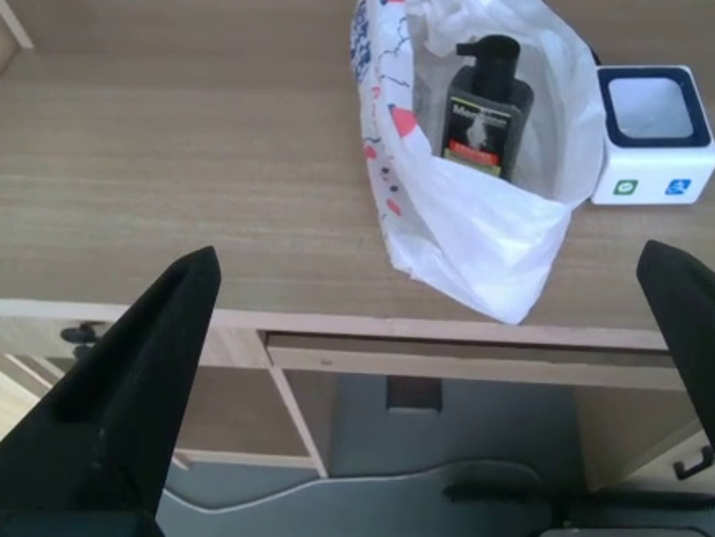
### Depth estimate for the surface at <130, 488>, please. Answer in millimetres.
84 mm.

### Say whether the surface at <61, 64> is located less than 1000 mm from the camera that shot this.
Yes.

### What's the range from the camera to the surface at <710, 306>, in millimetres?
99 mm.

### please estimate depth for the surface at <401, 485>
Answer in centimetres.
97.1 cm.

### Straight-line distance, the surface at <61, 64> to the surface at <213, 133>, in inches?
8.2 in.

